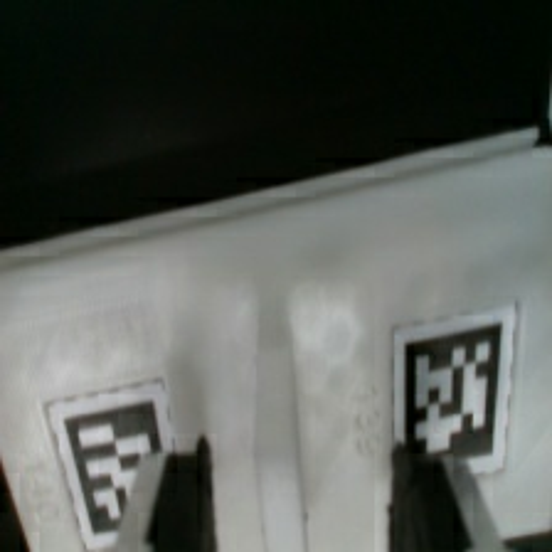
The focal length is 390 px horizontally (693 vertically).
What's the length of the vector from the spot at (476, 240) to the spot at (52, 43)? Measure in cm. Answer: 8.6 cm
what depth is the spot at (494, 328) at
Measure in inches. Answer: 3.2 in
